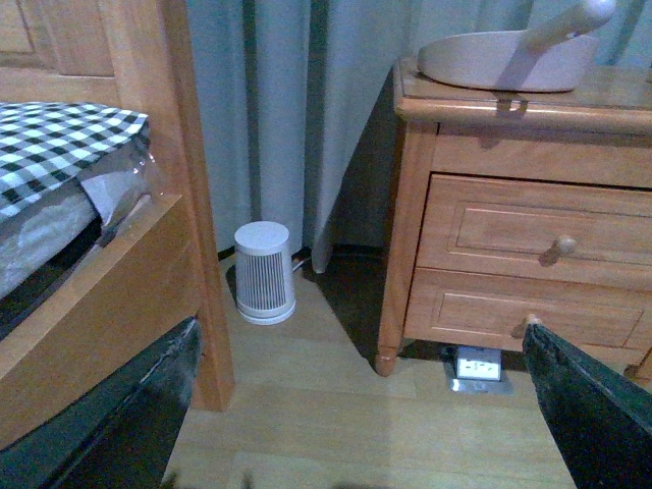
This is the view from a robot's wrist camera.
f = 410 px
| the checked cover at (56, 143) forward offset from fingertips along the gripper's axis | 246mm. |
| side offset from the fingertips to the checked cover | 224mm left. |
